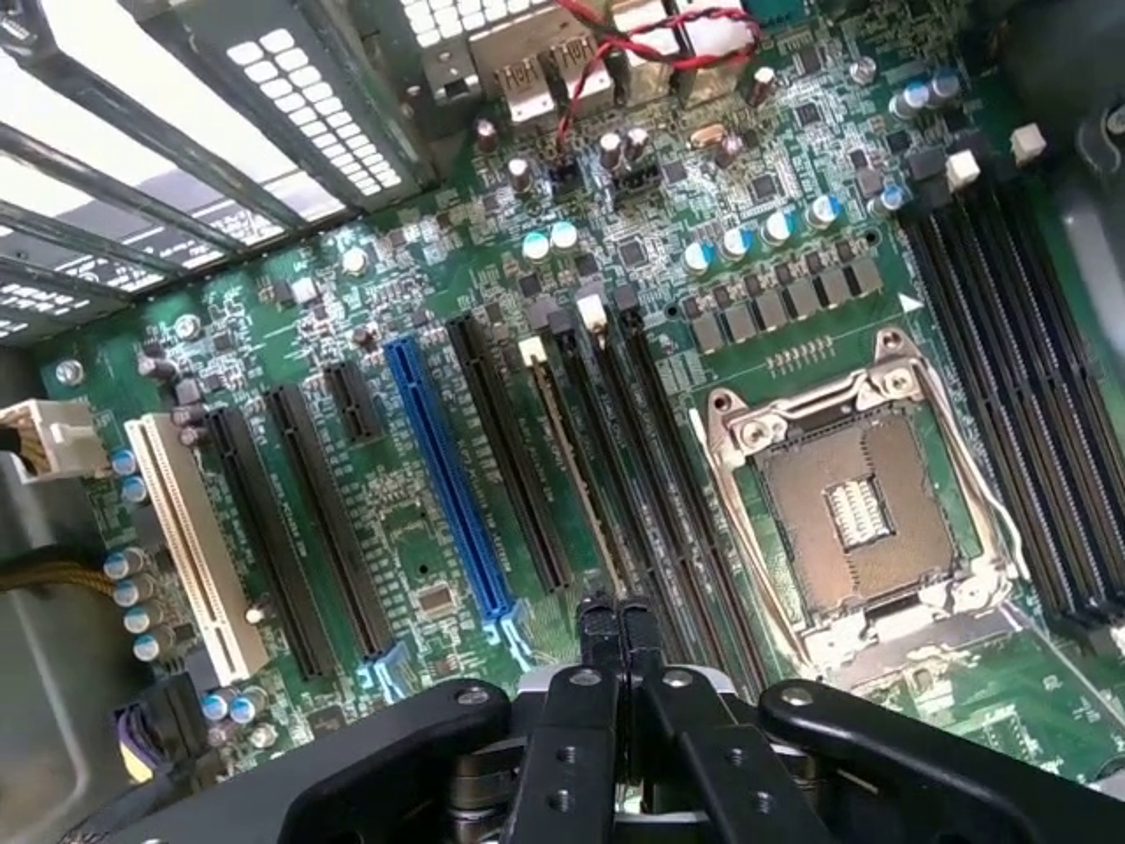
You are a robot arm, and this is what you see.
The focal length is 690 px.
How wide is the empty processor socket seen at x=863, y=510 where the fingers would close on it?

4.7 cm

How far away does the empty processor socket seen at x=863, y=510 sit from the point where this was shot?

21.5 cm

